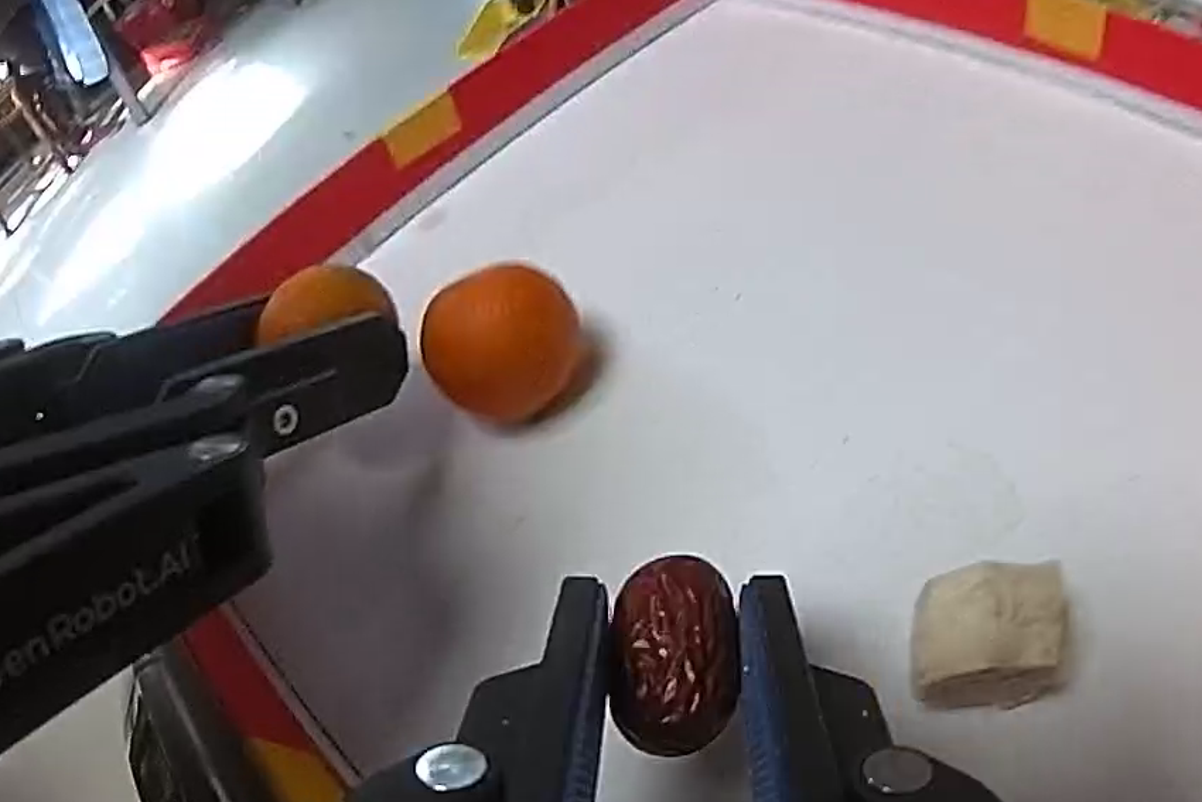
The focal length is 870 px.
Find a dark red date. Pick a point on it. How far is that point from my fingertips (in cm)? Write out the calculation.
Where the fingertips would meet: at (673, 627), depth ≈ 12.9 cm
Dark red date: at (672, 613), depth ≈ 11.6 cm
Ahead = object depth - fingertip depth = 11.6 - 12.9 = -1.3 cm
Right of the fingertips ≈ 0.0 cm
Down from the fingertips ≈ -0.6 cm
Distance = √(ahead² + right² + down²) = √((-1.3)² + 0.0² + (-0.6)²) = 1.4 cm
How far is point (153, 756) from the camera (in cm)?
16.9
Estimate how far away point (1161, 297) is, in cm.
17.2
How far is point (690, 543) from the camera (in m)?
0.16
